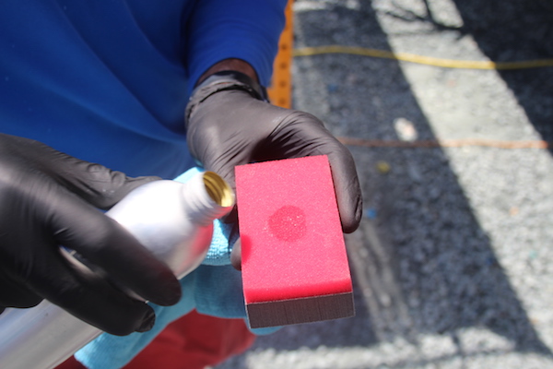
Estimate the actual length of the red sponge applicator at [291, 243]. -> 0.095 meters
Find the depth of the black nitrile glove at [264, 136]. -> 0.438 meters
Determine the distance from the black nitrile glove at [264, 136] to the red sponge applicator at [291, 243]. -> 0.090 meters
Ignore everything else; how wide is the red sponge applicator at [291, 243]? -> 0.060 meters
